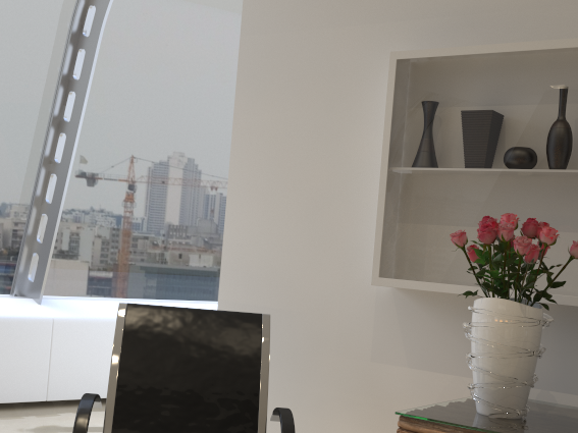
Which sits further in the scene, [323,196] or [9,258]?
[9,258]

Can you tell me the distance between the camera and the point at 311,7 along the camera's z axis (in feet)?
13.2

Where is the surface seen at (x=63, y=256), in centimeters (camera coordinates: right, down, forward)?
(-168, 30, 665)

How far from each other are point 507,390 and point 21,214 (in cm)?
437

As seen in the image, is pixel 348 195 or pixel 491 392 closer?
pixel 491 392

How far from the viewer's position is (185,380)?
11.5ft

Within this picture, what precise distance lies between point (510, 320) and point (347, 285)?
108 cm

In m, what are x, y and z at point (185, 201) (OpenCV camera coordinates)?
(-0.83, -0.12, 7.21)

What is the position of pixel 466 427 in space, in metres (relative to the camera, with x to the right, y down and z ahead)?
(0.52, 0.62, 2.67)

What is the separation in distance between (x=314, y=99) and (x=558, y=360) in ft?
4.94

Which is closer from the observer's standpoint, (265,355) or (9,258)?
(265,355)

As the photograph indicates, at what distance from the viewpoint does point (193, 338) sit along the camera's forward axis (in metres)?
3.59

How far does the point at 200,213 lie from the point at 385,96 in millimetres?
3758

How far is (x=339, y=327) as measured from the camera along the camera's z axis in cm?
383

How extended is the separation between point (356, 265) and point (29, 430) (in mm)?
2691

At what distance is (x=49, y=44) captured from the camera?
239 inches

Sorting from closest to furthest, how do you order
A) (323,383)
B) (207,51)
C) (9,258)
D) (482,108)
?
(482,108), (323,383), (9,258), (207,51)

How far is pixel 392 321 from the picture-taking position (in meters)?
3.69

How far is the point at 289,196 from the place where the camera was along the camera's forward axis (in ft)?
13.2

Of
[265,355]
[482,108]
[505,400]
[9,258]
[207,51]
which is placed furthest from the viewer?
[207,51]

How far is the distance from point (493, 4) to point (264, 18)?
3.60 ft

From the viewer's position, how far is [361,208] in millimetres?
3814

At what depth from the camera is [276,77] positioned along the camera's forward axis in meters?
4.11
